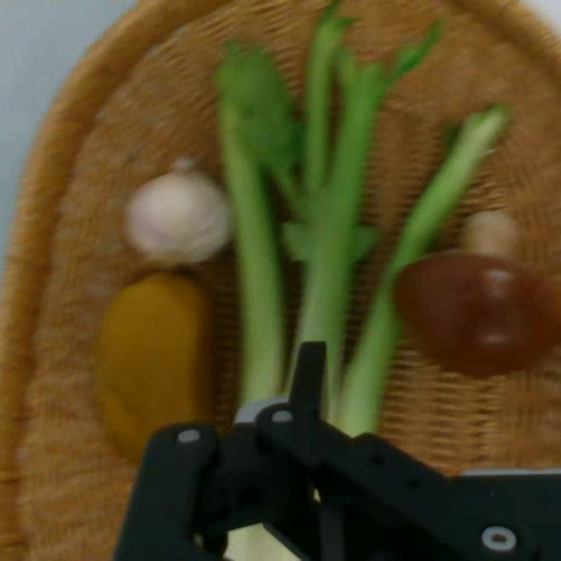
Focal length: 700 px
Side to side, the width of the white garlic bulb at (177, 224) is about 4.8 centimetres.
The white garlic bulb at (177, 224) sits 33.1 centimetres from the camera.
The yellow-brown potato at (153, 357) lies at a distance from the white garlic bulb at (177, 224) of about 6.2 centimetres.
